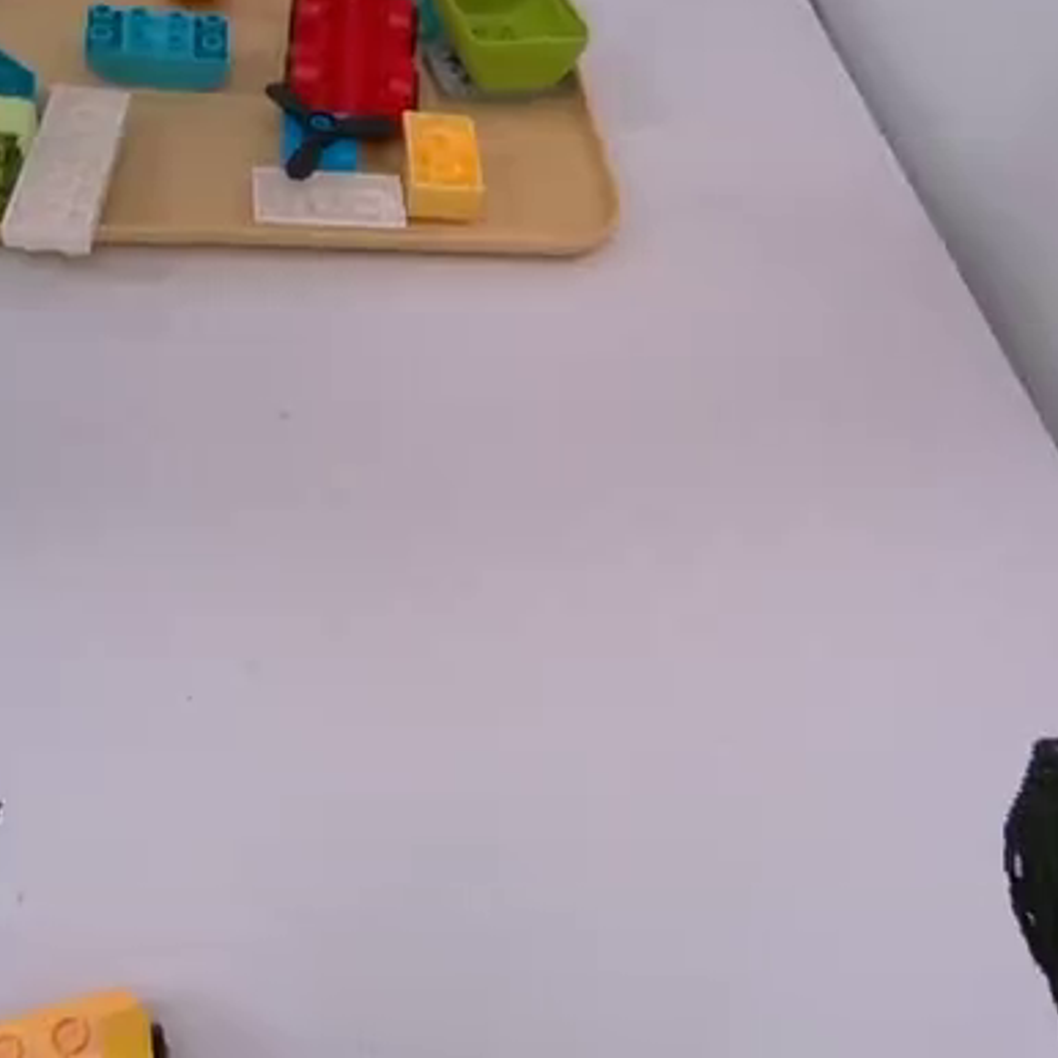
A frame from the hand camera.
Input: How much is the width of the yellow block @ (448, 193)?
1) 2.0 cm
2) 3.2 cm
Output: 2
